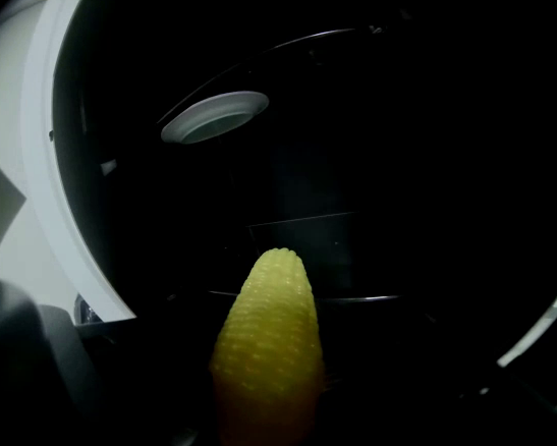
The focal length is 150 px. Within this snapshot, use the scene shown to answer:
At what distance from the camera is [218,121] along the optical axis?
0.187 m

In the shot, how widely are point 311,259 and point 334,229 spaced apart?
0.328 feet

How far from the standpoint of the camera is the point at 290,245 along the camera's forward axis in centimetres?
38.0

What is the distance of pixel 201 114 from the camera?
0.534ft

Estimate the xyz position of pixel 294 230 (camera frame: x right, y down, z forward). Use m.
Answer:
(0.038, 0.018, 0.360)

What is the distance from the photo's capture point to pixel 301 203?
0.330 metres

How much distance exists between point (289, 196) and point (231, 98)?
216 millimetres

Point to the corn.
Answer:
(267, 365)

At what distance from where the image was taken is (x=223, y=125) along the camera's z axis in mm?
206

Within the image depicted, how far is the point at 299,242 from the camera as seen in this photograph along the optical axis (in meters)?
0.367

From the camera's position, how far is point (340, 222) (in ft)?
1.023

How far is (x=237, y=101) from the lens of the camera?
16.8 cm

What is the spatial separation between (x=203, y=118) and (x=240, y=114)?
5.2cm

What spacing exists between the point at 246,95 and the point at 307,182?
19.2 centimetres

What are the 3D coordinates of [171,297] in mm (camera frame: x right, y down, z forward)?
(-167, 116, 197)
